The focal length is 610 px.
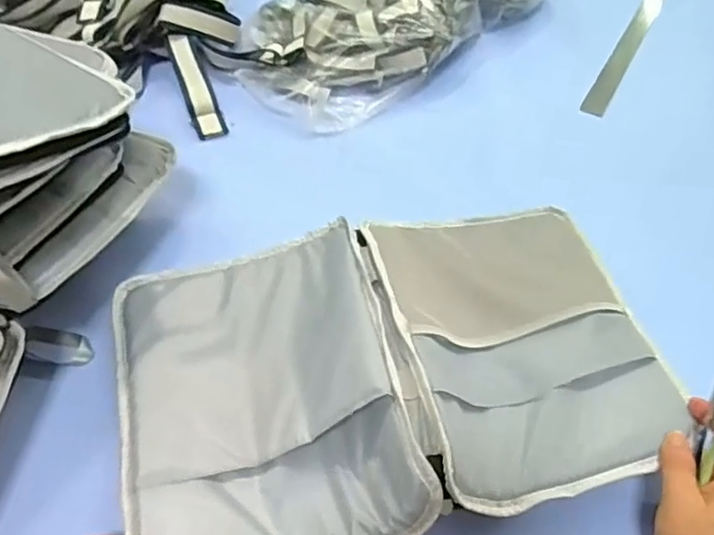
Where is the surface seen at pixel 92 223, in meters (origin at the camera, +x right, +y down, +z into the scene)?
(-0.211, -0.034, 0.525)

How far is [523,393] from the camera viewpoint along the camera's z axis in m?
0.455

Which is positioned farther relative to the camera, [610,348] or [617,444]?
[610,348]

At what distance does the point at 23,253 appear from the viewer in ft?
1.565

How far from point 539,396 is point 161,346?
0.299 metres

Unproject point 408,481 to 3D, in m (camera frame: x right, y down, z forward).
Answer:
(0.033, 0.138, 0.379)

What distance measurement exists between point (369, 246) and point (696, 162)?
17.86 inches

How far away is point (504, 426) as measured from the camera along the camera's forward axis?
43.5 cm

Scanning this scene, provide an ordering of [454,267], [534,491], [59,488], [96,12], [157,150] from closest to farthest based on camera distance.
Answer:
[534,491], [59,488], [454,267], [157,150], [96,12]

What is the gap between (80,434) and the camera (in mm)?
483

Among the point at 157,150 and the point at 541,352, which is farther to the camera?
the point at 157,150

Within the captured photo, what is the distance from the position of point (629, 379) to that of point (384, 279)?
20.9 centimetres

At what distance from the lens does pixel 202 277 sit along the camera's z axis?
1.805 feet

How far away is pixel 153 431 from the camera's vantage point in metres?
0.442

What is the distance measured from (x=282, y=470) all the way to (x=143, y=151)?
327 millimetres

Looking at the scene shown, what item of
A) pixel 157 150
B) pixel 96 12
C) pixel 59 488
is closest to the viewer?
pixel 59 488

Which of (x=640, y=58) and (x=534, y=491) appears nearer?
(x=534, y=491)

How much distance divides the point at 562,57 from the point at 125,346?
2.238 ft

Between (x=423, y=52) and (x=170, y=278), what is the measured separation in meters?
0.407

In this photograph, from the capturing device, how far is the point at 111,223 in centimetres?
53.3

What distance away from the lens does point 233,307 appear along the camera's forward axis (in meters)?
0.522

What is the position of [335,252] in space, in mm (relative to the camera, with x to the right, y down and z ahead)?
(-17, -12, 534)

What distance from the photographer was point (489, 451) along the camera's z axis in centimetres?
42.2
